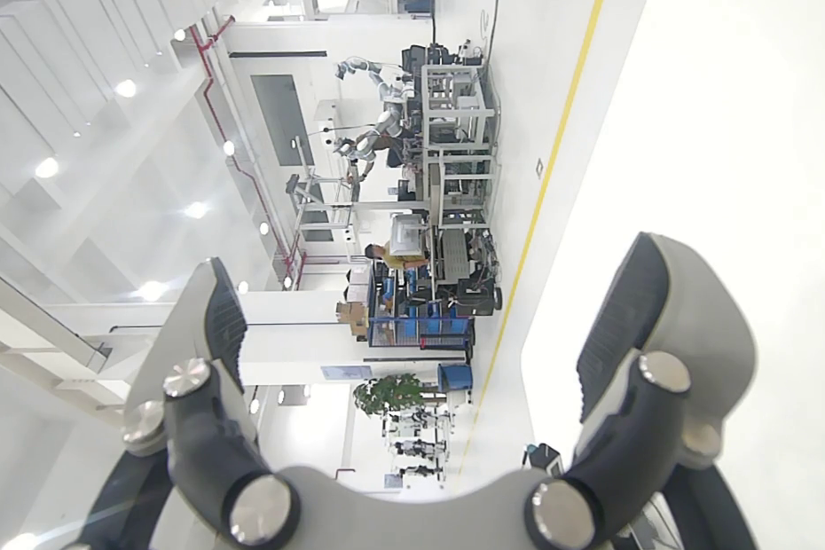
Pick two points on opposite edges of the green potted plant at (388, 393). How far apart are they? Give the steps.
Physical span ≈ 107.9 cm
Opposite edges: (356, 402), (420, 385)
Apparent span = sqrt((420 - 356)^2 + (402 - 385)^2) = 66 px
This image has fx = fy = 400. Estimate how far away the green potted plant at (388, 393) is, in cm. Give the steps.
Depth = focal length * physical span / apparent span = 400 * 107.9 / 66 = 653.9 cm
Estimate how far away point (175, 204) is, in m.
5.432
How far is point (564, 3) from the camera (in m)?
2.432
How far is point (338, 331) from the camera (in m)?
5.909
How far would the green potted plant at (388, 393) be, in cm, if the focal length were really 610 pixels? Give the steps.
Depth = focal length * physical span / apparent span = 610 * 107.9 / 66 = 997.3 cm
